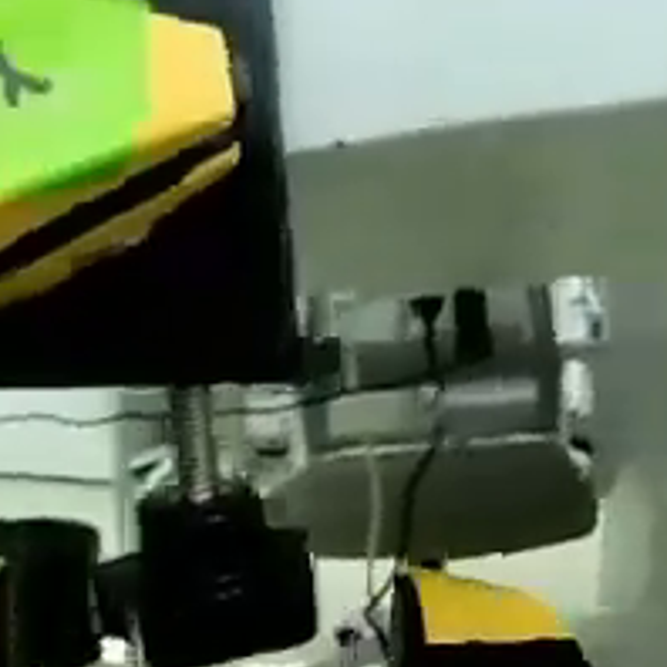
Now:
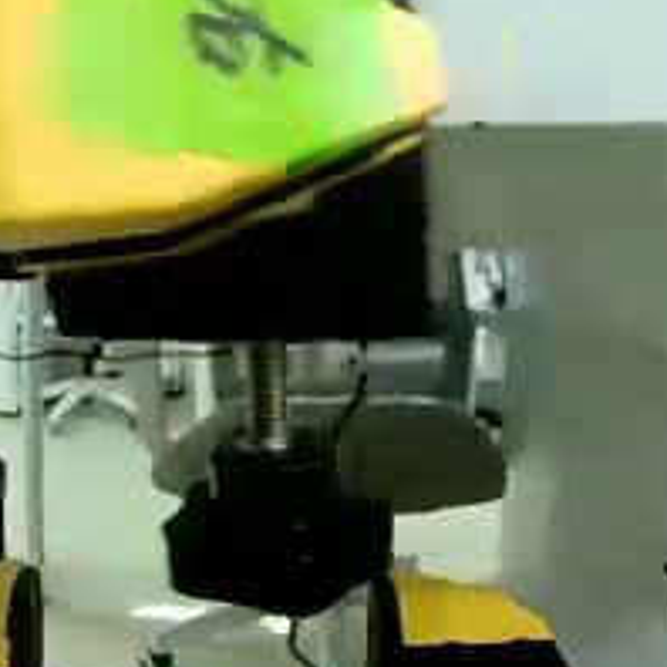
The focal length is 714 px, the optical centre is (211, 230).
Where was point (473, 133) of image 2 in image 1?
[337, 149]
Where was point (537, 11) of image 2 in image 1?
[406, 8]
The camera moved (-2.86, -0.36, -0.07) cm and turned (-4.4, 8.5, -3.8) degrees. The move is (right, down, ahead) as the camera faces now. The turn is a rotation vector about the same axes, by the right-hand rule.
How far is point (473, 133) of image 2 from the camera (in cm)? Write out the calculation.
Same point in image 1: (337, 149)
Lens distortion: too large to triangulate
Depth ≈ 8.7 cm
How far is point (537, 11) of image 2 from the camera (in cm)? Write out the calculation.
Same point in image 1: (406, 8)
Lens distortion: too large to triangulate
Depth ≈ 8.2 cm
